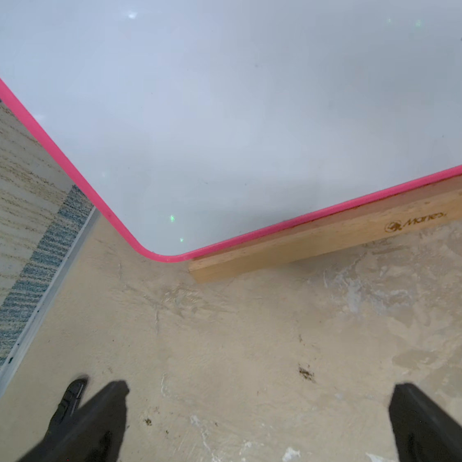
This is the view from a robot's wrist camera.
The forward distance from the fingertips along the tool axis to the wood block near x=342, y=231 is 94 millimeters.
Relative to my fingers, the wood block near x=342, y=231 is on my right.
